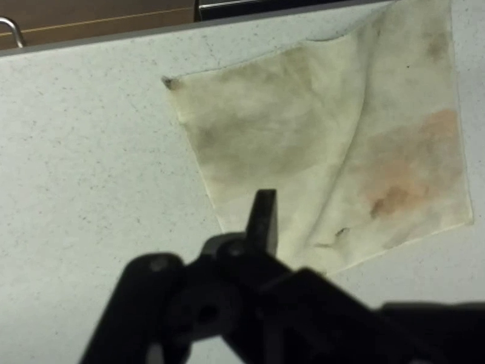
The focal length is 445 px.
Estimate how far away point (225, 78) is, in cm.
40.4
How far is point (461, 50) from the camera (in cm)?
44.0
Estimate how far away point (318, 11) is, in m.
0.397
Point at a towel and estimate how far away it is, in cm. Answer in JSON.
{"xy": [307, 127], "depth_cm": 44.4}
